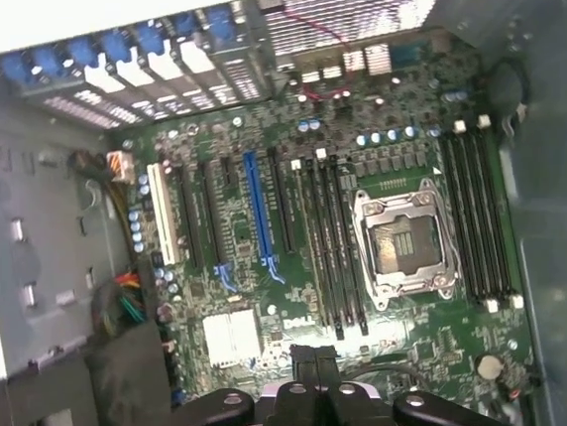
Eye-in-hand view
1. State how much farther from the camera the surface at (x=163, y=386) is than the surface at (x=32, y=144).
5.7 centimetres.
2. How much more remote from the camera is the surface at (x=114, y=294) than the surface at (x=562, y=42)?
7.7 centimetres.
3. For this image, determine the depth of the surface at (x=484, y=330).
32.2 centimetres.
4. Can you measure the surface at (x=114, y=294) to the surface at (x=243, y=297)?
10.3 centimetres.
